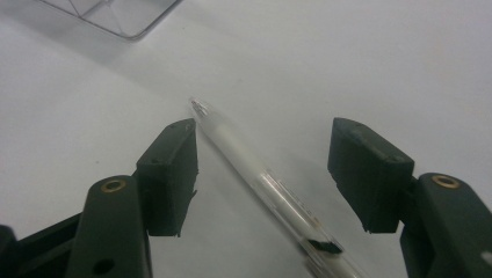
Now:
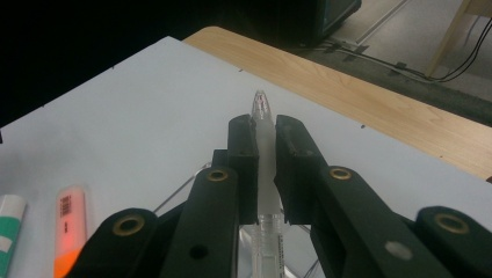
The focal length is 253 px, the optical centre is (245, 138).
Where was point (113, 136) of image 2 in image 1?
out of view
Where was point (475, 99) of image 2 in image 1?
out of view
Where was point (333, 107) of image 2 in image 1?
out of view
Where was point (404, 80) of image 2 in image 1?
out of view
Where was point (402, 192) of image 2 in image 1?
out of view
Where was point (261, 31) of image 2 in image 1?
out of view
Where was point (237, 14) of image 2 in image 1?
out of view
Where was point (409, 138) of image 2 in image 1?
out of view
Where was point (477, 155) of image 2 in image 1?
out of view
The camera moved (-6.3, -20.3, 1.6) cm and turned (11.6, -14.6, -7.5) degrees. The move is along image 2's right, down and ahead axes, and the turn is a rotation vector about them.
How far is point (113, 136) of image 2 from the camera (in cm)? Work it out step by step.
Match in image 1: out of view, so can't triangulate
Depth ≈ 33.7 cm
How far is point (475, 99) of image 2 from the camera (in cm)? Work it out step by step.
Match in image 1: out of view, so can't triangulate
Depth ≈ 124.5 cm
